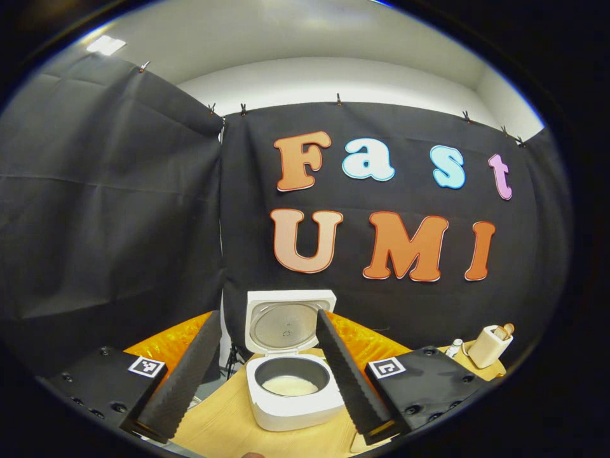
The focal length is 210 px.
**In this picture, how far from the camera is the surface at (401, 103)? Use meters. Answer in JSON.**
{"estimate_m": 0.842}

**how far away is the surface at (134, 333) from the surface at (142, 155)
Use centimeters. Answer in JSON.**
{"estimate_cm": 68.3}

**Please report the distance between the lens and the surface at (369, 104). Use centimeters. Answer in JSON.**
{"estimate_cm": 83.6}

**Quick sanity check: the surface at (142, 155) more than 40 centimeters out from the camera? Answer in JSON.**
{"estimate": true}

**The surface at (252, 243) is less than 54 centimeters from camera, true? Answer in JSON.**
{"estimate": false}

